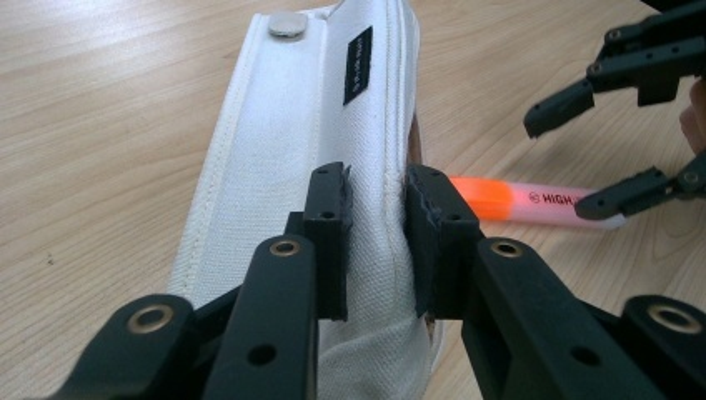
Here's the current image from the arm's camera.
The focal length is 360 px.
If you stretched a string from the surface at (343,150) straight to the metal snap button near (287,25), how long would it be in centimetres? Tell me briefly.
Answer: Approximately 15.0 centimeters.
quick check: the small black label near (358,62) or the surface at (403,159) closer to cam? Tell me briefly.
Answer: The surface at (403,159), it seems.
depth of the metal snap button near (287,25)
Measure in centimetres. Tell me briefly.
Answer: I'd estimate 24.3 centimeters.
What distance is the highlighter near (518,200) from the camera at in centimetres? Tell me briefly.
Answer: It's about 21.2 centimeters away.
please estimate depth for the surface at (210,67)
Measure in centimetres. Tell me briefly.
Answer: Roughly 24.1 centimeters from the viewpoint.
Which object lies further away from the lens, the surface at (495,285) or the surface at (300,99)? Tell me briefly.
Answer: The farther one is the surface at (300,99).
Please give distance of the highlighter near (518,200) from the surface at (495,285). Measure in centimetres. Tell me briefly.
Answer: 16.4 centimeters or so.
